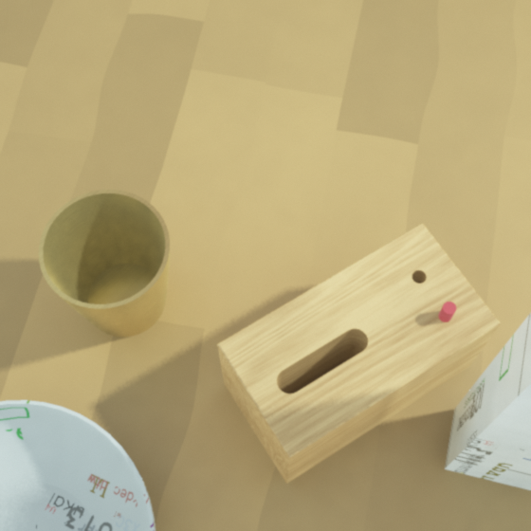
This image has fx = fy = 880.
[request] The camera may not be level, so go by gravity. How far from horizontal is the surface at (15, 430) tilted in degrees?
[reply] 52 deg
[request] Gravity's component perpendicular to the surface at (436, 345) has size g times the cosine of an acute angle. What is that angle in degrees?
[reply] 0 deg
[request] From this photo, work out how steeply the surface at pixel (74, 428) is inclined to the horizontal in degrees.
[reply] 68 deg
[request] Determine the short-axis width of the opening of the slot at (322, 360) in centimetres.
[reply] 1 cm
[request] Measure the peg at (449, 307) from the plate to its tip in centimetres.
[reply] 1 cm
